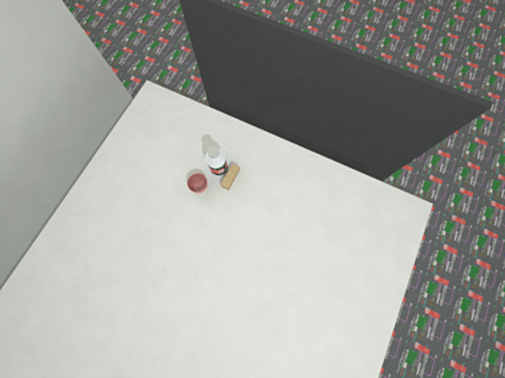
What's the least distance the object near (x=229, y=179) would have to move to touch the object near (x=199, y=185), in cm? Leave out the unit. 3.5
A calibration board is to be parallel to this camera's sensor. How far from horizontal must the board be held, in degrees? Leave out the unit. 16
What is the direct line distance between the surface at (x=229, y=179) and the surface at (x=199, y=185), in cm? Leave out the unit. 9.2
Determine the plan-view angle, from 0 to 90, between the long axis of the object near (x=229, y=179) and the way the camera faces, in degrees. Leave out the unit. 29
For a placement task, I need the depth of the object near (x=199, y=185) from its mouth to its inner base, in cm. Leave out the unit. 3.6
